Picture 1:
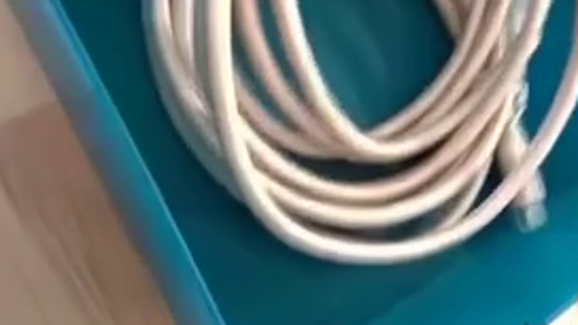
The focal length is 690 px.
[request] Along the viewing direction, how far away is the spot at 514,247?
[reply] 10.3 inches
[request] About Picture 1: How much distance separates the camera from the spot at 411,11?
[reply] 10.7 inches
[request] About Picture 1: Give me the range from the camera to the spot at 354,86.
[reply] 10.2 inches
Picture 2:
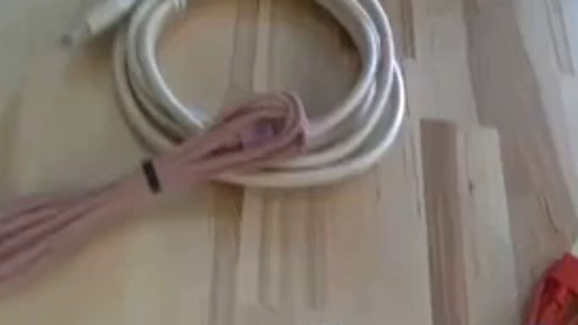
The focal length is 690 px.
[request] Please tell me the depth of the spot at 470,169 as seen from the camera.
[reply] 13.8 inches
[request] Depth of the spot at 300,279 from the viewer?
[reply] 11.9 inches
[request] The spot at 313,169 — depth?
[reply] 12.8 inches
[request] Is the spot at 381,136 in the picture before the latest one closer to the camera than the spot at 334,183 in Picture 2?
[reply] yes
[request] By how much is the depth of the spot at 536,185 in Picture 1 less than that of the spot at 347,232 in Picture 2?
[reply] 1.9 inches
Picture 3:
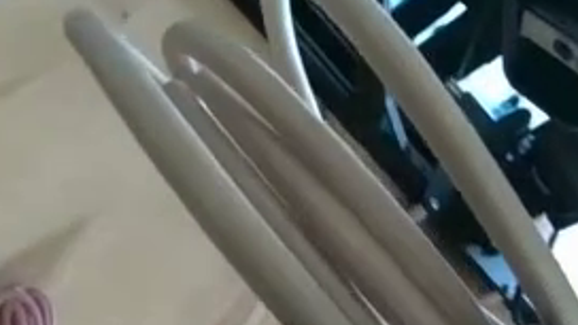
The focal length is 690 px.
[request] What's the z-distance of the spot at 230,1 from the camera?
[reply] 21.9 inches
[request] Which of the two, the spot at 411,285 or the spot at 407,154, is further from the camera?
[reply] the spot at 407,154
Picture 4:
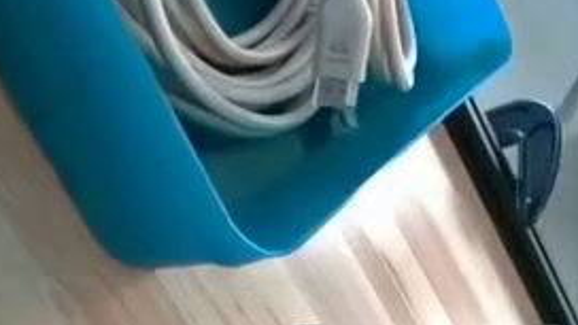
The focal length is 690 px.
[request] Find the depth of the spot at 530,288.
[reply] 17.6 inches
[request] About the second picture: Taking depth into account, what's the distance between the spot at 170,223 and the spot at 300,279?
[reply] 2.4 inches
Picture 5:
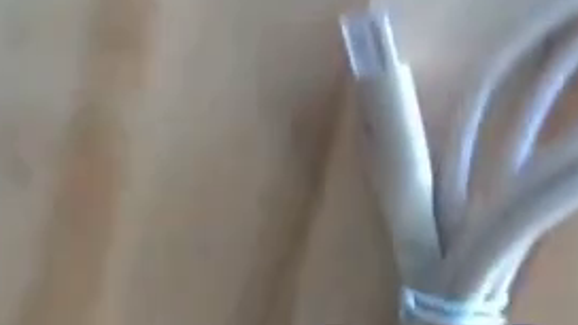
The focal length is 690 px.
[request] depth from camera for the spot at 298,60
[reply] 6.0 inches
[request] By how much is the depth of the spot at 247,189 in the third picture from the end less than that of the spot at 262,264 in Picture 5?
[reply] 2.4 inches
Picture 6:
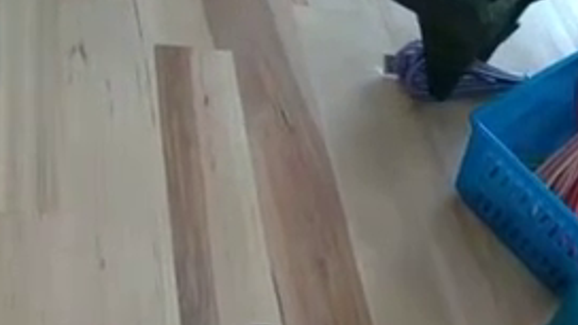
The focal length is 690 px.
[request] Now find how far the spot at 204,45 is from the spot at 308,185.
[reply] 4.3 inches
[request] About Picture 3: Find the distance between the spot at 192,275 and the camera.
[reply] 15.6 inches
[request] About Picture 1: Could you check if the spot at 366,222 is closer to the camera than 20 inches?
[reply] yes
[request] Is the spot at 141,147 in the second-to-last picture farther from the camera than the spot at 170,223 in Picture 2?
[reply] no
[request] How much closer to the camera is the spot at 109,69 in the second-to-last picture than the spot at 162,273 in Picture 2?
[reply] 5.4 inches
